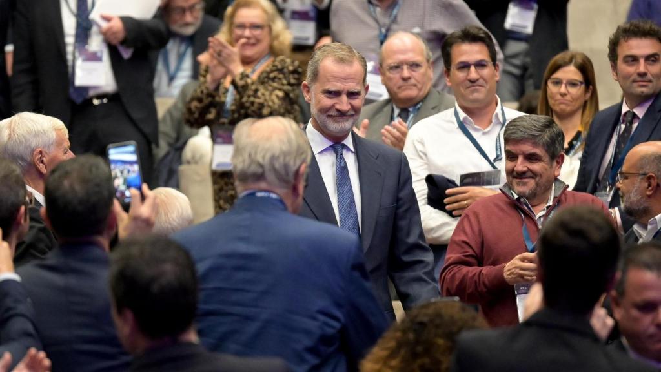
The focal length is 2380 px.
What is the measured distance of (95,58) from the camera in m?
14.7

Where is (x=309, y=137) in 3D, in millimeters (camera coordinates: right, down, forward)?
(-89, -204, 10109)

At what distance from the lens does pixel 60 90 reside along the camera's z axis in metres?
14.8

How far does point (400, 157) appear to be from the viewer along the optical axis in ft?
32.9

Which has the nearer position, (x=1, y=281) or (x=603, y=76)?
(x=1, y=281)

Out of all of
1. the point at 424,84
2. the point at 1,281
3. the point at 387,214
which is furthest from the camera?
the point at 424,84

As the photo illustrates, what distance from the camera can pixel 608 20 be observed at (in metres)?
19.7

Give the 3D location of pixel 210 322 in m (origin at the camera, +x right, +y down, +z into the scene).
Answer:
(-0.35, 0.40, 6.91)

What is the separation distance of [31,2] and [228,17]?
1.23 m

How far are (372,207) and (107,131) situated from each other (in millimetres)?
5443

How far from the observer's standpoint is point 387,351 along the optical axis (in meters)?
6.21

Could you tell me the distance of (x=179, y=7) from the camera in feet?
54.2

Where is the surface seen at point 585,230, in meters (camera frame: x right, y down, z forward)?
(0.63, 0.11, 5.86)

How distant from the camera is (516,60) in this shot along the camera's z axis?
1681 centimetres

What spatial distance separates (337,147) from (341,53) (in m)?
0.46

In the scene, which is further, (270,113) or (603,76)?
(603,76)

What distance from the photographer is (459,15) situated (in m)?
15.0

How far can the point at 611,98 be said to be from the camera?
751 inches

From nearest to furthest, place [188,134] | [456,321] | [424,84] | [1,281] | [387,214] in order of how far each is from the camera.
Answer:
[456,321]
[1,281]
[387,214]
[424,84]
[188,134]

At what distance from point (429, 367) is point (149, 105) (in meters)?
9.38

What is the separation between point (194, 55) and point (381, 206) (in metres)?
7.79

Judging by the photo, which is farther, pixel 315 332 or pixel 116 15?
pixel 116 15

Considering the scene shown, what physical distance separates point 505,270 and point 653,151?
4.14 feet
